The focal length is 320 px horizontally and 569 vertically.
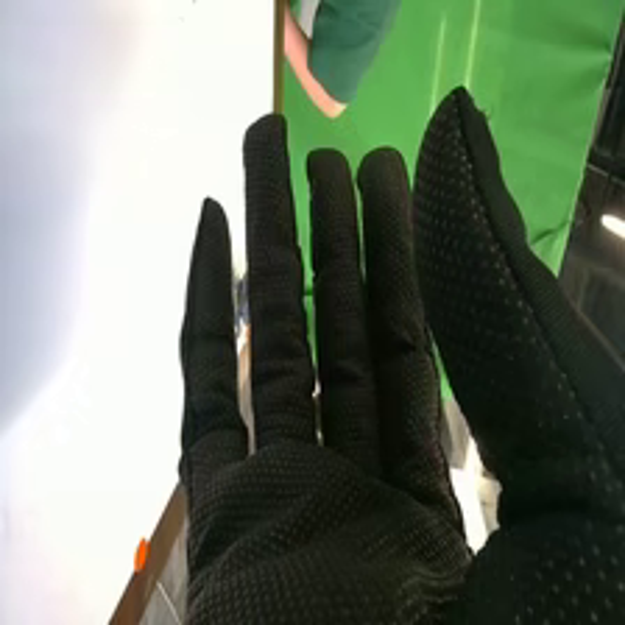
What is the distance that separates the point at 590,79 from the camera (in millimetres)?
1199

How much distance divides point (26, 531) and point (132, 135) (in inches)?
4.84

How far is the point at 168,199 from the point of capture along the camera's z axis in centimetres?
22.2

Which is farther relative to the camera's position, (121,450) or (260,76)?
(260,76)

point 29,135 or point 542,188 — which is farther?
point 542,188

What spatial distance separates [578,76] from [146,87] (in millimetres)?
1563

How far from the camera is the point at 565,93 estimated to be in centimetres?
121.4

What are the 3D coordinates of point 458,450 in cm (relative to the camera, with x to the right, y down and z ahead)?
(167.5, 92.2, 366.8)

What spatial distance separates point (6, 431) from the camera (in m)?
0.13

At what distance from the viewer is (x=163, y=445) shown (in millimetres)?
239

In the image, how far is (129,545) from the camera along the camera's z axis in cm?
20.9

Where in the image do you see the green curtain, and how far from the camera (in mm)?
(417, 71), 1244 mm

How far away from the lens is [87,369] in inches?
6.49

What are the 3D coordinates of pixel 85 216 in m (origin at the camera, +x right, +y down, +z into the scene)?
(-0.115, -0.027, 0.156)

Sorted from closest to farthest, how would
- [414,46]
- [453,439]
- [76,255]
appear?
[76,255] → [414,46] → [453,439]

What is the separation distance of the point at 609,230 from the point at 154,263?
2.67 m

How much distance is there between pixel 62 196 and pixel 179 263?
99 mm

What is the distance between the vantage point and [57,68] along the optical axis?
0.14 metres
